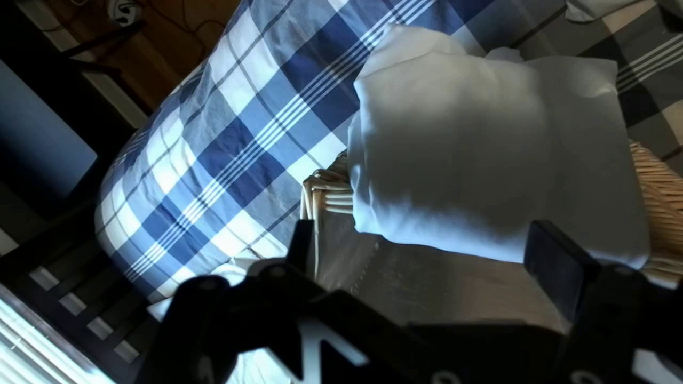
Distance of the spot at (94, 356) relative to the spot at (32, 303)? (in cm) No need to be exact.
Approximately 22 centimetres

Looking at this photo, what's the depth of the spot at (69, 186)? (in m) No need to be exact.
Approximately 1.13 metres

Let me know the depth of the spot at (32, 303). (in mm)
Approximately 1057 millimetres

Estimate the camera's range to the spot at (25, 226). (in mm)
Approximately 1170 millimetres

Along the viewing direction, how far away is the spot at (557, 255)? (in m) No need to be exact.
Approximately 0.14 metres

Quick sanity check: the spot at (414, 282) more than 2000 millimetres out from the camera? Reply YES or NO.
NO

